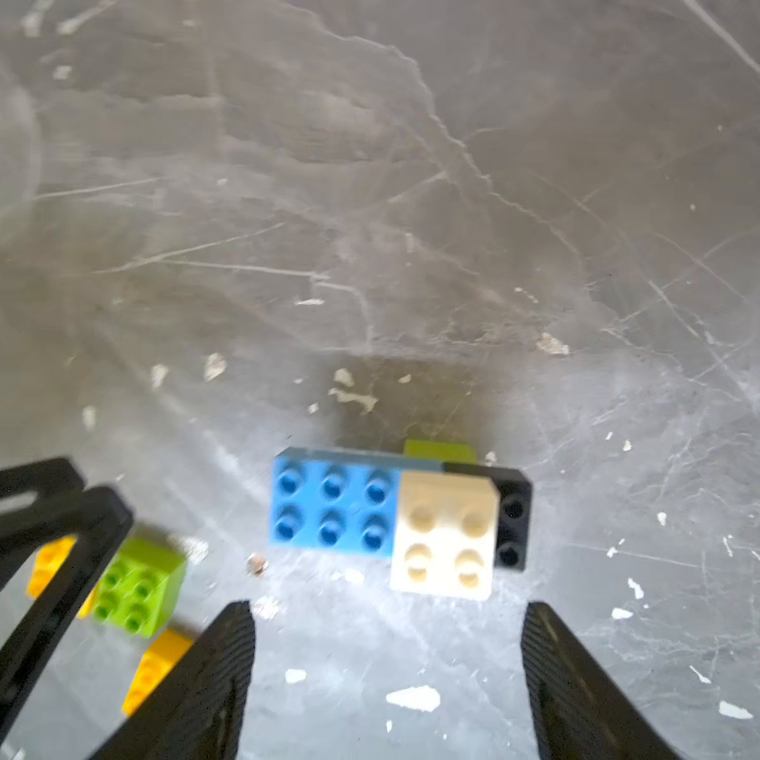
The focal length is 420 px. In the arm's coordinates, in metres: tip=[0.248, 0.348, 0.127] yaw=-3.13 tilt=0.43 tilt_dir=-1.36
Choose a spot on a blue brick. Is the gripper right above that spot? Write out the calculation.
Blue brick: pixel (334, 486)
Going straight down, the gripper lands at: (394, 549)
Gap right in the picture ≈ -0.023 m
Gap up in the picture ≈ 0.013 m
Picture right, in the arm's axes = (cos(yaw), sin(yaw)) = (cos(-3.13), sin(-3.13)) = (-1.000, -0.012)
Picture up, in the arm's axes = (-sin(yaw), cos(yaw)) = (0.012, -1.000)
Move = gap right · picture right + gap up · picture up = -0.023 · (-1.000, -0.012) + 0.013 · (0.012, -1.000) = (0.023, -0.013) m
Target = tip + move = (0.248, 0.348) + (0.023, -0.013) = (0.271, 0.335) m
Length of the move = √(0.023² + (-0.013)²) = 0.026 m
Lined up (within 0.02 m)? 0.026 ≥ 0.02, so no
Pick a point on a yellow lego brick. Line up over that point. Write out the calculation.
Yellow lego brick: pixel (160, 653)
Going straight down, the gripper lands at: (394, 549)
Gap right in the picture ≈ -0.121 m
Gap up in the picture ≈ -0.083 m
Picture right, in the arm's axes = (cos(yaw), sin(yaw)) = (cos(-3.13), sin(-3.13)) = (-1.000, -0.012)
Picture up, in the arm's axes = (-sin(yaw), cos(yaw)) = (0.012, -1.000)
Move = gap right · picture right + gap up · picture up = -0.121 · (-1.000, -0.012) + (-0.083) · (0.012, -1.000) = (0.120, 0.084) m
Target = tip + move = (0.248, 0.348) + (0.120, 0.084) = (0.368, 0.432) m
Length of the move = √(0.120² + 0.084²) = 0.146 m
Lined up before moving (within 0.02 m)? 0.146 ≥ 0.02, so no
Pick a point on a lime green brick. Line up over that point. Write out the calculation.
Lime green brick: pixel (144, 576)
Going straight down, the gripper lands at: (394, 549)
Gap right in the picture ≈ -0.126 m
Gap up in the picture ≈ -0.044 m
Picture right, in the arm's axes = (cos(yaw), sin(yaw)) = (cos(-3.13), sin(-3.13)) = (-1.000, -0.012)
Picture up, in the arm's axes = (-sin(yaw), cos(yaw)) = (0.012, -1.000)
Move = gap right · picture right + gap up · picture up = -0.126 · (-1.000, -0.012) + (-0.044) · (0.012, -1.000) = (0.125, 0.046) m
Target = tip + move = (0.248, 0.348) + (0.125, 0.046) = (0.373, 0.394) m
Length of the move = √(0.125² + 0.046²) = 0.133 m
Lined up before moving (within 0.02 m)? 0.133 ≥ 0.02, so no
